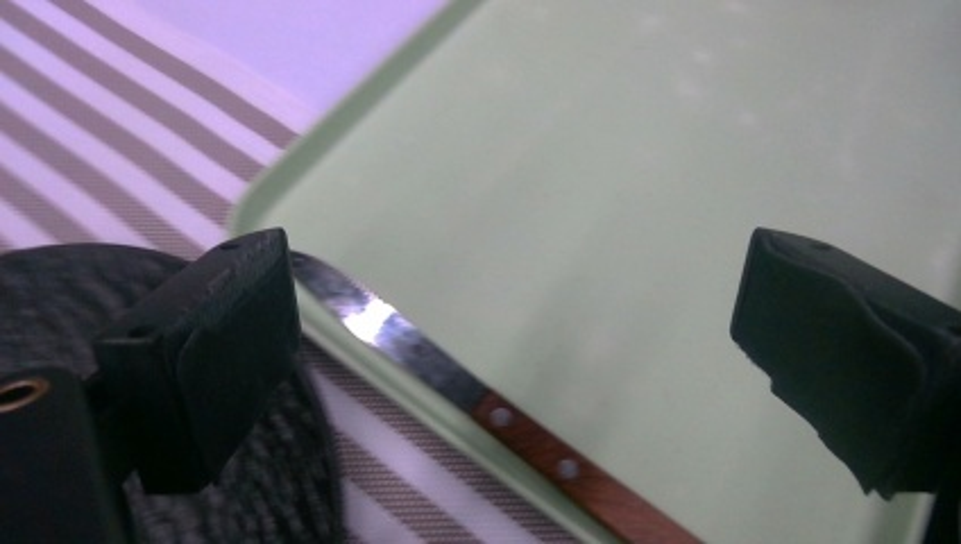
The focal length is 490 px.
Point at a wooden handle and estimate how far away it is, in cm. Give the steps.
Location: (613, 504)
Endpoints: (571, 497), (593, 465)
Size in the image = √((593 − 571)² + (497 − 465)²) = 39 px
True size ≈ 1.2 cm
Distance = focal length × true size / size in the image = 490 × 1.2 / 39 = 15.1 cm
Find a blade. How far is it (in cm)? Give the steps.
Location: (368, 316)
Endpoints: (372, 346), (395, 312)
Size in the image = √((395 − 372)² + (346 − 312)²) = 41 px
True size ≈ 1.6 cm
Distance = focal length × true size / size in the image = 490 × 1.6 / 41 = 19.1 cm
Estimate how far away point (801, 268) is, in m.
0.077
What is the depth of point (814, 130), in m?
0.238
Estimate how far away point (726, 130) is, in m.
0.236
